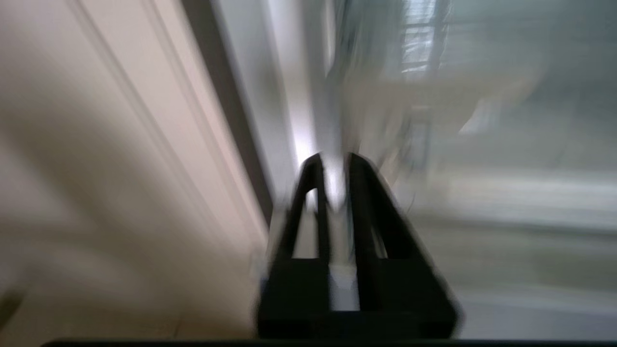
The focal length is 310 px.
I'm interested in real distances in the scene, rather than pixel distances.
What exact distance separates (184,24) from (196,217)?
0.829 feet

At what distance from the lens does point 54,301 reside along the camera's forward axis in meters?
1.019

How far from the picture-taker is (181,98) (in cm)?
24.3

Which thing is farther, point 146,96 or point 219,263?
point 219,263

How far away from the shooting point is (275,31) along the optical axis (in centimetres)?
17.2

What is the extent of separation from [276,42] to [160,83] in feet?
0.362

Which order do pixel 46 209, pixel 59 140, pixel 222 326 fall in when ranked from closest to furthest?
1. pixel 59 140
2. pixel 46 209
3. pixel 222 326

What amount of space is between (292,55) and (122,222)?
390 millimetres

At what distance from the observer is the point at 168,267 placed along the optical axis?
55.4cm

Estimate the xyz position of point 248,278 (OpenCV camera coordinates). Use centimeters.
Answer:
(-10.6, 18.0, 52.9)

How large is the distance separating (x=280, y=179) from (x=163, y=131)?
11.3cm

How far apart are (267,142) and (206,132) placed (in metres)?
0.067

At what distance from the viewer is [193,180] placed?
1.074 feet

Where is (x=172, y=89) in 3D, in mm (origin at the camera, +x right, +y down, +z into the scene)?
(-106, -64, 238)

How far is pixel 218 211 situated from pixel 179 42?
0.211 meters

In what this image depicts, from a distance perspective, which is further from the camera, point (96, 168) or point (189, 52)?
point (96, 168)

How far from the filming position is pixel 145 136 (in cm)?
28.3

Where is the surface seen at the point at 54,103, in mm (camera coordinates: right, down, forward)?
(-223, -61, 269)

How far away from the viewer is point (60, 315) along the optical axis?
1.003 metres

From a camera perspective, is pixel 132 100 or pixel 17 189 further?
pixel 17 189

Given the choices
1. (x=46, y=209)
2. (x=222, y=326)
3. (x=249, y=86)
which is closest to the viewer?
(x=249, y=86)

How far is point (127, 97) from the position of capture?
0.249 metres

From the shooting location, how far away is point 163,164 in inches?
12.30
